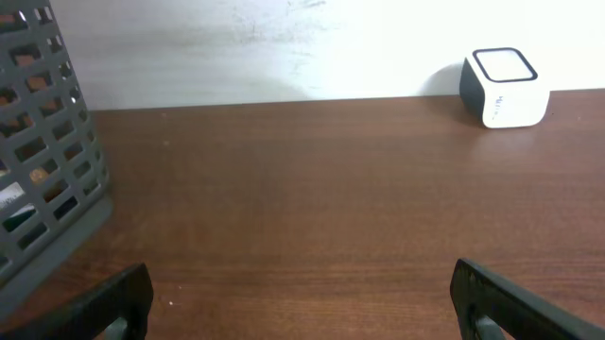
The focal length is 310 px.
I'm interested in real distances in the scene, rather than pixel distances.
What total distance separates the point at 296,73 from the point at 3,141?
446 mm

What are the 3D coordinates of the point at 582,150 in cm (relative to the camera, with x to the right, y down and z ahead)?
(36.9, -2.6, 40.1)

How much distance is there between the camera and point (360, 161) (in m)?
0.421

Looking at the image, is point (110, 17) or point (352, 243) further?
point (110, 17)

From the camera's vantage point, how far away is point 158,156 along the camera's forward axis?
475mm

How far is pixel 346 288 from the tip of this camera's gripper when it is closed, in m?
0.183

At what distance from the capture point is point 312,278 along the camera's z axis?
27.2cm

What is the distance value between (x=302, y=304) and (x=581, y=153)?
41.2 centimetres

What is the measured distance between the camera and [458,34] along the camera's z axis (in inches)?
20.53

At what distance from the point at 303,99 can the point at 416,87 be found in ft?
0.712

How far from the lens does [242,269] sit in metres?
0.285

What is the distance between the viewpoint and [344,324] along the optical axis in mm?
235

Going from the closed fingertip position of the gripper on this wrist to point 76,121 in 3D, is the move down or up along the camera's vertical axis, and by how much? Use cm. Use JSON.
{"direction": "up", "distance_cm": 8.1}

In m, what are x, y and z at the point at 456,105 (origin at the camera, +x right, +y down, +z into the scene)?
(0.271, -0.117, 0.544)

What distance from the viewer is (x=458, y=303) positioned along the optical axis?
0.298 ft

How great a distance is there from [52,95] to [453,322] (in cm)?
38.1

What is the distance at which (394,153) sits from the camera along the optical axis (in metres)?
0.430

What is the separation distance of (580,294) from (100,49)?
30.88 inches

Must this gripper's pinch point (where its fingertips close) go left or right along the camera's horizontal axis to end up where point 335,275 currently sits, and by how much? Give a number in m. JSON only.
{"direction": "right", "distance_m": 0.029}

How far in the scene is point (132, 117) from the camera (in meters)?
0.613

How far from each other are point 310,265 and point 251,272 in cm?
5.4

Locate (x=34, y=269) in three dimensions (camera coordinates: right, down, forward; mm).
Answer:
(-246, 91, 278)

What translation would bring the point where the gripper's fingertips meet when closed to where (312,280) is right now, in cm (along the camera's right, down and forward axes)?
(0.8, 6.4, 17.5)

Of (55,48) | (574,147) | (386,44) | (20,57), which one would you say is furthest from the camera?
(386,44)

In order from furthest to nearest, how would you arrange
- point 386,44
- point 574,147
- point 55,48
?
point 386,44, point 574,147, point 55,48

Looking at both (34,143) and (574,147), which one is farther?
(574,147)

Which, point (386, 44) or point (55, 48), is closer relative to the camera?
point (55, 48)
